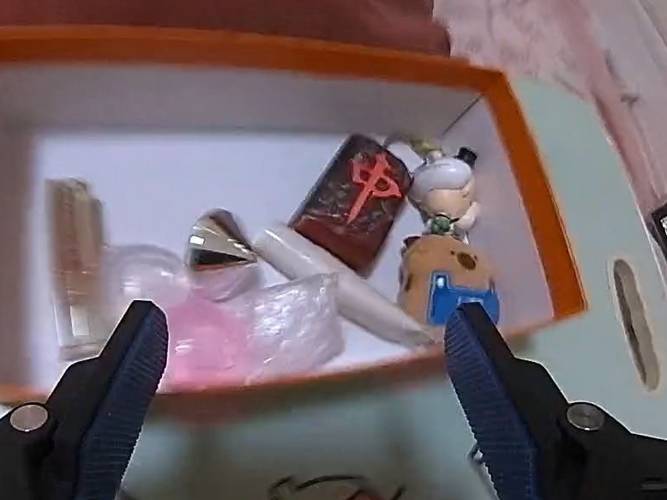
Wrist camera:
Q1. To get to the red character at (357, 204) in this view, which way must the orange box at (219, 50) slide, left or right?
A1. right

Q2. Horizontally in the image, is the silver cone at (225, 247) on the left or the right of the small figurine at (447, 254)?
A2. left

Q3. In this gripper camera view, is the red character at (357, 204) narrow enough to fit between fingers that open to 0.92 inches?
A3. no

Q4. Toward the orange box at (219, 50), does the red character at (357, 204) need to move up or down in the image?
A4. up

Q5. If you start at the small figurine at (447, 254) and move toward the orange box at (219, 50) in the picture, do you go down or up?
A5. up

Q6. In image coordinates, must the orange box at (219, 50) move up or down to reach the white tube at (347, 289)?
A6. down

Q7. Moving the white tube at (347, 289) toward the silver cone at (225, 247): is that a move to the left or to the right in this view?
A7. left

